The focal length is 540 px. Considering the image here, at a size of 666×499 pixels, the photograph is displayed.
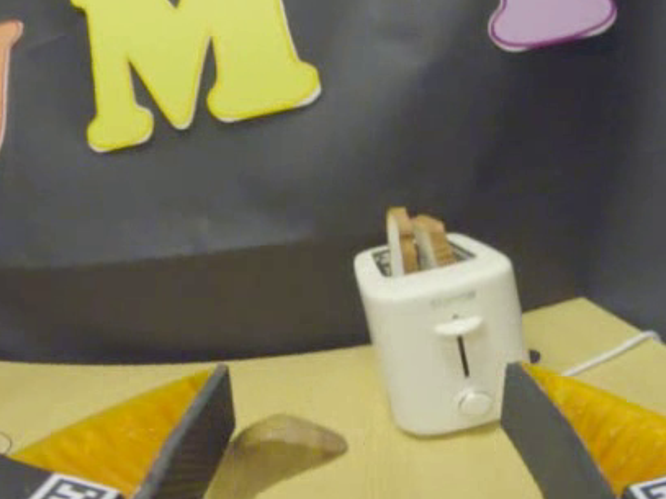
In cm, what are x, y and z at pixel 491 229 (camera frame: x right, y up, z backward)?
(19.3, 2.5, -63.6)

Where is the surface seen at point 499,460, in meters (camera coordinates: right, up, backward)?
(0.127, -0.193, -0.380)

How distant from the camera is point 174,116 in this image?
2.249 feet

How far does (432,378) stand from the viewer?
16.45 inches

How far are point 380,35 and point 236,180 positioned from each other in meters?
0.275

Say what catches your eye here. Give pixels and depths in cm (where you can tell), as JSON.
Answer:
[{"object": "white toaster", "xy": [444, 336], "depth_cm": 41.1}, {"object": "wooden spoon", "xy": [251, 490]}]

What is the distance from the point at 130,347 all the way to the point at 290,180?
400 mm

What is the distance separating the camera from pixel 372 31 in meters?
0.594

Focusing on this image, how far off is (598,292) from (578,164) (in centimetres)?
19.3

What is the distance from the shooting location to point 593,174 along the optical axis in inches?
23.07

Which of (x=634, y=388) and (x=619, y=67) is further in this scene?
(x=619, y=67)

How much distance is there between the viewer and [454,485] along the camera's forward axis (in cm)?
36.3

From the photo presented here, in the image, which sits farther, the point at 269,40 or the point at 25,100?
the point at 25,100

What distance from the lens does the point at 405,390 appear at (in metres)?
0.428

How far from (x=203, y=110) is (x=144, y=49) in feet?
0.483

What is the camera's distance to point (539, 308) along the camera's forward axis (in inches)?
26.20

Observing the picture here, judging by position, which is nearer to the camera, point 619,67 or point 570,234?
point 619,67

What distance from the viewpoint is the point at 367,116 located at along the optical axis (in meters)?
0.616
